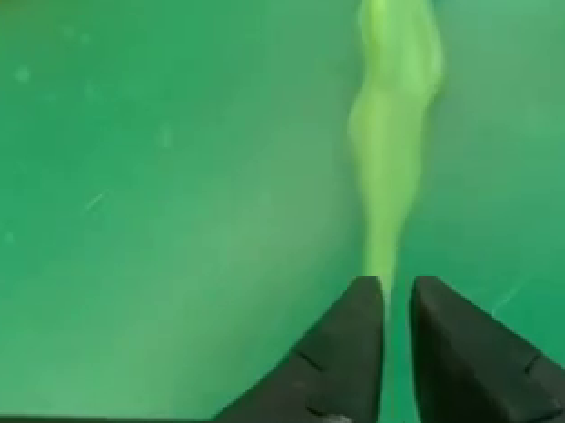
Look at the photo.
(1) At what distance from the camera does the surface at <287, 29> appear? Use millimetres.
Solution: 165 millimetres.
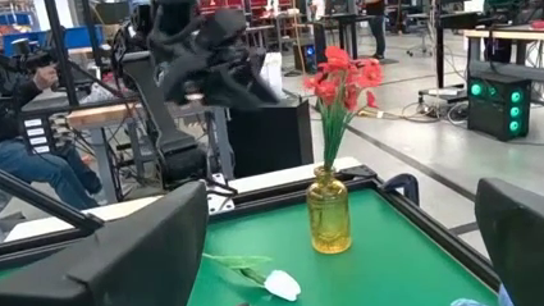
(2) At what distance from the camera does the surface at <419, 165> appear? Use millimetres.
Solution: 2921 millimetres.
